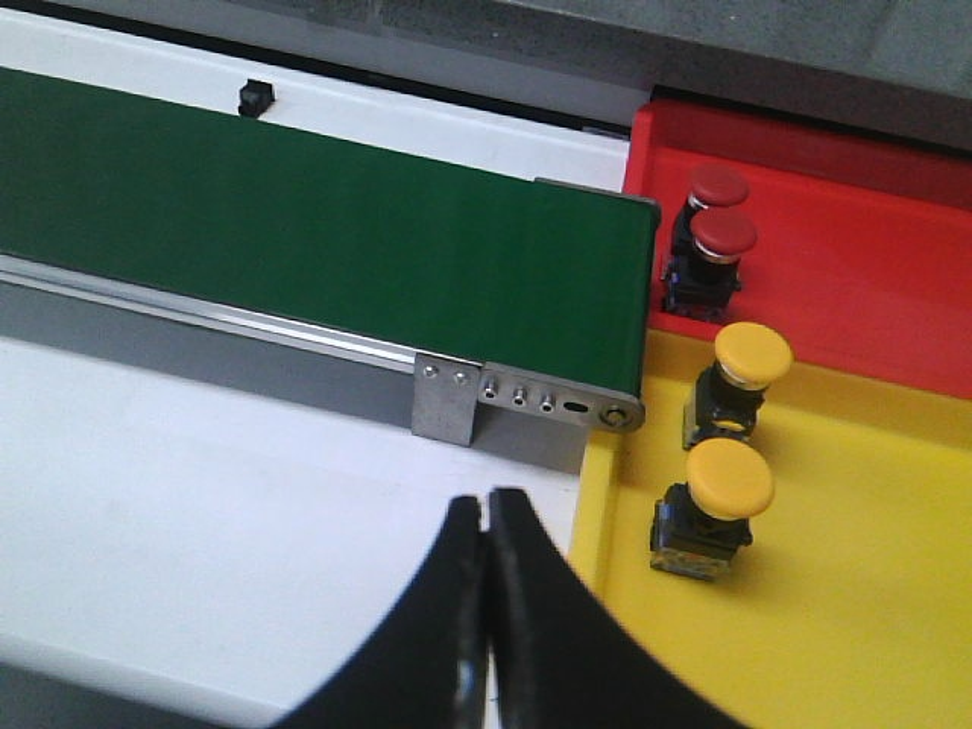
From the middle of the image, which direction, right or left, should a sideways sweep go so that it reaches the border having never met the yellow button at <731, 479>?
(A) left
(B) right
(A) left
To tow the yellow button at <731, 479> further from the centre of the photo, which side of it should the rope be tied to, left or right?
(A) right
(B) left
(A) right
